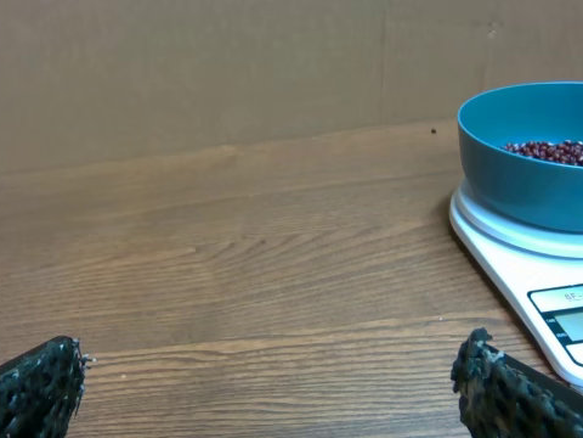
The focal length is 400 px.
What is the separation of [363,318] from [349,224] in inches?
4.77

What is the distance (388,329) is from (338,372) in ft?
0.167

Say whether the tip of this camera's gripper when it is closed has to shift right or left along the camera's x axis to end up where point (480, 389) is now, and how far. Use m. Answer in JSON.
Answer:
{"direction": "right", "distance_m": 0.048}

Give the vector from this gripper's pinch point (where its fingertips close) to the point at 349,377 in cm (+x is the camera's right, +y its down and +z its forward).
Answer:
(4.2, 6.8, 16.0)

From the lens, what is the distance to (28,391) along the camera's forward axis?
2.93 inches

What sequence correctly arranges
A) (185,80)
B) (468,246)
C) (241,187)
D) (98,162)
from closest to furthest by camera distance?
(468,246) < (241,187) < (185,80) < (98,162)

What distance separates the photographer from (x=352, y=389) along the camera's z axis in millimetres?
248

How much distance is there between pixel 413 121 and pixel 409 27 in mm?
130

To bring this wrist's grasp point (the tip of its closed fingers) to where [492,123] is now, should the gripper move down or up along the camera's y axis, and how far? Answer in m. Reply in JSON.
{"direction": "up", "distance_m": 0.123}

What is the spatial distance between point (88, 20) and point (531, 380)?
57.5cm

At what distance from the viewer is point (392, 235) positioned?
0.373 meters

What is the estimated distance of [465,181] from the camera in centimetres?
34.4

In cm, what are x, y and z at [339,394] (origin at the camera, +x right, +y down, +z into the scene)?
(3.0, 11.0, 24.6)

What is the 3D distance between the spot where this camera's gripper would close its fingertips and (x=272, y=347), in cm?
19.4

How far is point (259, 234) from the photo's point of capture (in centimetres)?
39.5

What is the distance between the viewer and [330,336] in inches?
11.14

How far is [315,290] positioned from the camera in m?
0.323

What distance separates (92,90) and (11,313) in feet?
1.065

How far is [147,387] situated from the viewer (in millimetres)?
262

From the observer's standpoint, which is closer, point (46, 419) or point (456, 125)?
point (46, 419)

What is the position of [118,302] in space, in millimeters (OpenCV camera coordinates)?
(-149, 72, 332)

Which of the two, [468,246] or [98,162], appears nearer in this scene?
[468,246]

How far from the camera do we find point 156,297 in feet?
1.093

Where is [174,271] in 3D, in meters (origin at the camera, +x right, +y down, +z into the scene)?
(-0.108, 0.049, 0.358)

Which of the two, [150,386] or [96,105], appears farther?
[96,105]

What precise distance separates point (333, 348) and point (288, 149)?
13.41 inches

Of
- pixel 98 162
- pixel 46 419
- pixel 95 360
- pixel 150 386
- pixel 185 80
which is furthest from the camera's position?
pixel 98 162
